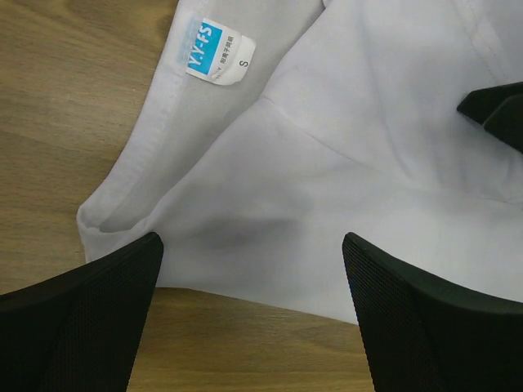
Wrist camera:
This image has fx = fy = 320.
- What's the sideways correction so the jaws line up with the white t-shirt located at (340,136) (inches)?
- 1.9 in to the right
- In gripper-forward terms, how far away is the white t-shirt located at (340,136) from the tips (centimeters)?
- 5.7 cm
